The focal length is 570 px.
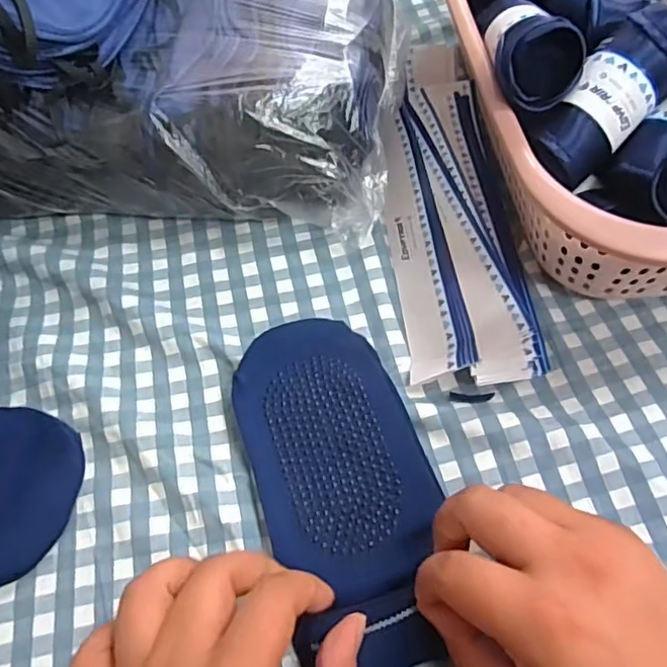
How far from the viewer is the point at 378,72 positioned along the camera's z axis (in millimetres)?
374

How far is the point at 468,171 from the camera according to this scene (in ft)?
1.261

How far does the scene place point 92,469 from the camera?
13.19 inches

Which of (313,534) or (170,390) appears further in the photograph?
(170,390)

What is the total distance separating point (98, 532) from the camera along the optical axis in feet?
1.044

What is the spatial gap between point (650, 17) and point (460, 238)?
15.0cm

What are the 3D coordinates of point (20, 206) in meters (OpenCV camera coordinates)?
(-0.218, -0.090, 0.407)

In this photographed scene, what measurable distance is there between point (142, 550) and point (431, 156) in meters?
0.301

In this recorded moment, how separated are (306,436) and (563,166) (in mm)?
197

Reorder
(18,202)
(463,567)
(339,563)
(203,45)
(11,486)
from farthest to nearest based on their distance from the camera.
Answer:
1. (18,202)
2. (203,45)
3. (11,486)
4. (339,563)
5. (463,567)

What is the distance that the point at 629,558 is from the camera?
0.226 m

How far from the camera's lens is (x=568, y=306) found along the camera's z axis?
0.348 m

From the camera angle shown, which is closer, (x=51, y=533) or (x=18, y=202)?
(x=51, y=533)

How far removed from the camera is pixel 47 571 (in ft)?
1.025

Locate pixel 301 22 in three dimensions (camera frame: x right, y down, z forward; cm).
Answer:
(-2.1, -20.8, 36.8)

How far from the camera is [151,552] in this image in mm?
308

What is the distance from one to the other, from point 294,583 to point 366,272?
0.643 ft

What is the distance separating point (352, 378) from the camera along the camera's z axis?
1.075 ft

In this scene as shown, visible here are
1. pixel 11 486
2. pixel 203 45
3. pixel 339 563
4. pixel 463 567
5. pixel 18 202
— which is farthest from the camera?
pixel 18 202

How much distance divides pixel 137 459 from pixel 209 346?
2.95 inches

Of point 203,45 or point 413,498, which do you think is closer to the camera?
point 413,498

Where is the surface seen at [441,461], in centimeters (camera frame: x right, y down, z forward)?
(6.0, 6.8, 31.5)

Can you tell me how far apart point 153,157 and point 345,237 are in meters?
0.129
